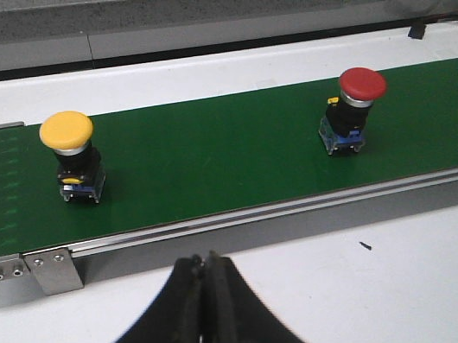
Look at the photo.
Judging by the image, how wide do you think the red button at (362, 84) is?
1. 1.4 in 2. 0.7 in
1
